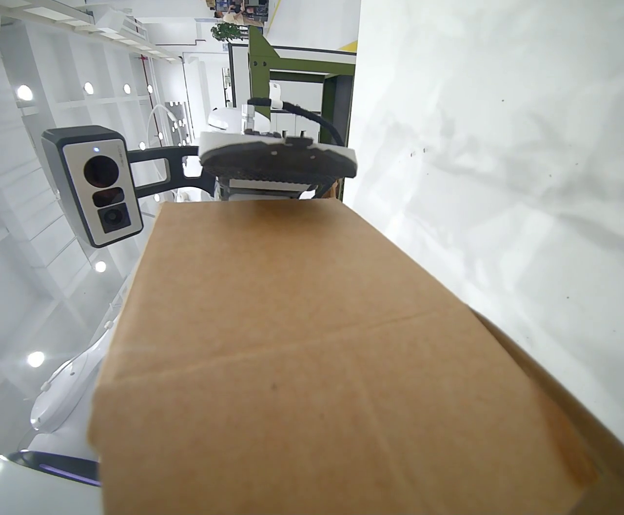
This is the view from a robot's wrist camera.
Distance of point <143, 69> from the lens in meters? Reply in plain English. Roughly 5.19 m from the viewpoint.
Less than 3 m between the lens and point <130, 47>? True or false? False.
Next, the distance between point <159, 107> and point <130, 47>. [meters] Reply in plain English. I get 1.27 m.
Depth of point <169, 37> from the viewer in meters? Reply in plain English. Roughly 4.60 m from the viewpoint.
